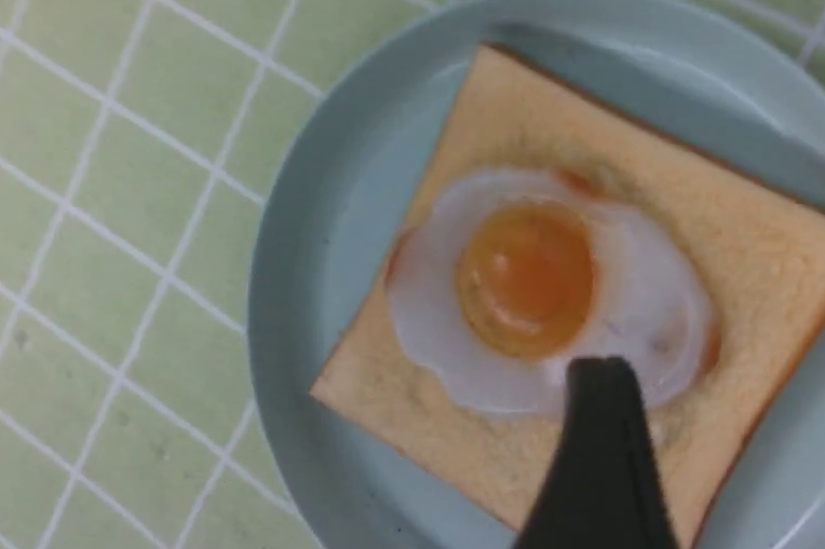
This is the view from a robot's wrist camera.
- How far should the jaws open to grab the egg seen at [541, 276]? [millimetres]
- 85 millimetres
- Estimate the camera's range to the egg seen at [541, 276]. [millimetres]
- 257 millimetres
